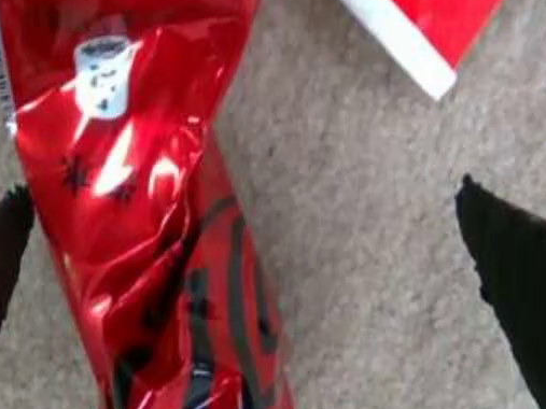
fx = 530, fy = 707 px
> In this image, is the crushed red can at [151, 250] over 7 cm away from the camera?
yes
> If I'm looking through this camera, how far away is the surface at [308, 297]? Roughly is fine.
15 cm
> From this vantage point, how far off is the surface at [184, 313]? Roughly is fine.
10 cm
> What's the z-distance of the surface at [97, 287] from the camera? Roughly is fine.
10 cm
